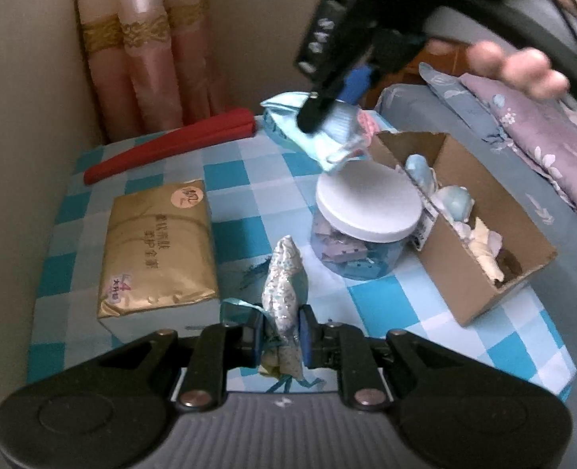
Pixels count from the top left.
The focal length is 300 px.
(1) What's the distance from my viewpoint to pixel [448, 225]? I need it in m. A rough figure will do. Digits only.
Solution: 0.24
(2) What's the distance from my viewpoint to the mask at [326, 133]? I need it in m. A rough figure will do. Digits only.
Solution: 0.20
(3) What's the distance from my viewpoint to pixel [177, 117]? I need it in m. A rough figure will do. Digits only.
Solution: 0.51
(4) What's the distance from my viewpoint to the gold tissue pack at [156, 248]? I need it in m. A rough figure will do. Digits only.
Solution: 0.21
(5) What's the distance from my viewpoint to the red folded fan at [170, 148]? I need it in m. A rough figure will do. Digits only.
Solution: 0.40
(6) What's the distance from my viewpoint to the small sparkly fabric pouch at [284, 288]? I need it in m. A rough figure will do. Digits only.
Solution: 0.14
